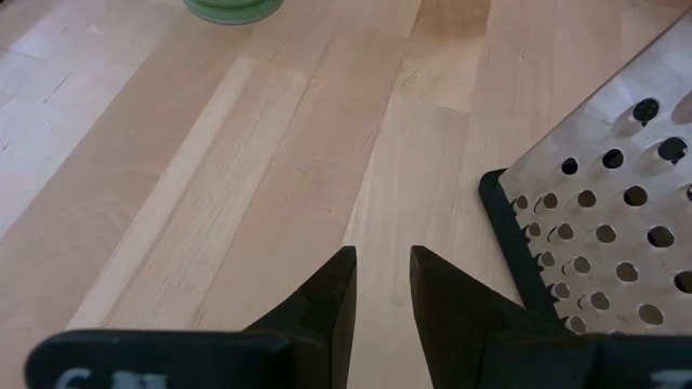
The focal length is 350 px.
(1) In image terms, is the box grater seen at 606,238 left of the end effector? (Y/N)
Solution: N.
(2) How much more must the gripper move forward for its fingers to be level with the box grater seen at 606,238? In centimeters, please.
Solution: About 0.8 cm.
